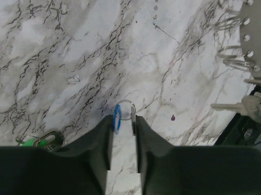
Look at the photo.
How far does the green-headed key @ column 30, row 142 sit from the gripper fingertips? Give it in mm.
=> 84 mm
Distance of the blue-headed key @ column 117, row 117 from the lens? Give it in mm.
=> 176 mm
Relative to my fingertips, how far to the side is the blue-headed key @ column 117, row 117? Give it in mm.
=> Left: 9 mm
